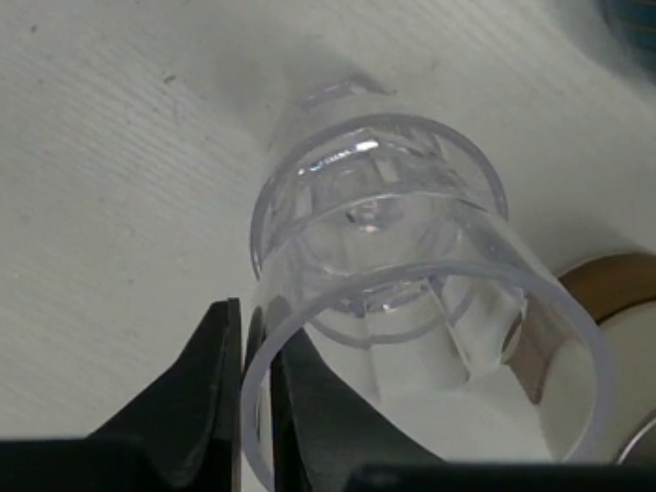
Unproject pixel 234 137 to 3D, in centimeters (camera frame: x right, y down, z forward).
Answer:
(-3.1, -3.6, 24.0)

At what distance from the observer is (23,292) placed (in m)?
0.255

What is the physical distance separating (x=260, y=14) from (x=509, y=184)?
104 millimetres

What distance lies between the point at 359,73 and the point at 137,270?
10.3cm

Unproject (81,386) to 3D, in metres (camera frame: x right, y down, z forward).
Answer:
(-0.094, 0.053, 0.275)

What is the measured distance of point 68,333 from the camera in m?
0.265

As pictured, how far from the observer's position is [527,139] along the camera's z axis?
0.253m

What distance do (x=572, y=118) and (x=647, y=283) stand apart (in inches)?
2.35

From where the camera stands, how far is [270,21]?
225 mm

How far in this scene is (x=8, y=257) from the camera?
24.8 cm

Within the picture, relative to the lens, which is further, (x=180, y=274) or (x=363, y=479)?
(x=180, y=274)

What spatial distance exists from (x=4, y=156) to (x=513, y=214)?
0.175 meters

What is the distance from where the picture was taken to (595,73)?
24.6cm

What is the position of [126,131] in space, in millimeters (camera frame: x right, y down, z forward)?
(-66, -37, 234)

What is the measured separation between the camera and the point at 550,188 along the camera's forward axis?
26.3cm

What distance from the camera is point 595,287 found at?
260 mm

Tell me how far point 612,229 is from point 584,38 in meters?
0.071

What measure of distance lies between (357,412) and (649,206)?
8.50 inches

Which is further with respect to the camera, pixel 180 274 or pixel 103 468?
pixel 180 274

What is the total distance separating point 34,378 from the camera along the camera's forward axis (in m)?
0.272
